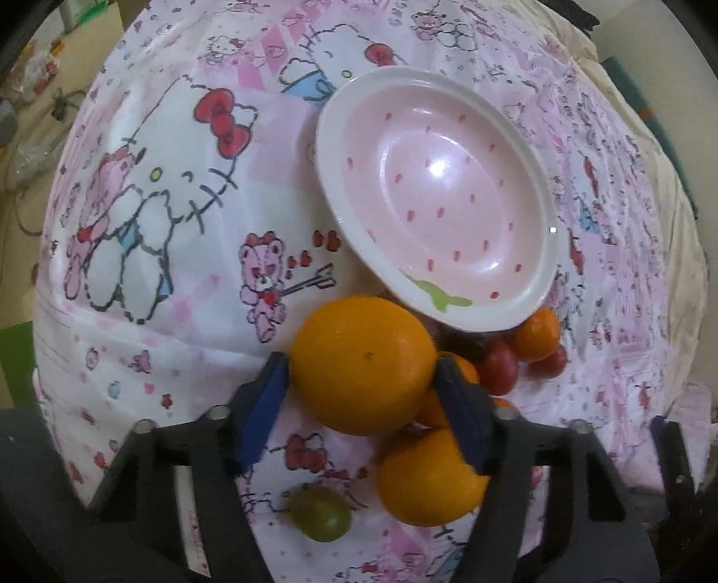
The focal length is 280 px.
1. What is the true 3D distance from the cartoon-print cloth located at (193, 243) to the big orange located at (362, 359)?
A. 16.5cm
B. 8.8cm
B. 8.8cm
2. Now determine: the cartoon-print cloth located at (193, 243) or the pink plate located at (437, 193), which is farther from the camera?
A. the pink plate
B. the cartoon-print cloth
A. the pink plate
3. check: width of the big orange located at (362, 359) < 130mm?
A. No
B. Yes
B. Yes
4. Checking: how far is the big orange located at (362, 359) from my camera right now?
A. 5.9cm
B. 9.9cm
B. 9.9cm
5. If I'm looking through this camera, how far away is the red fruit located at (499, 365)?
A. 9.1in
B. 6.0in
B. 6.0in
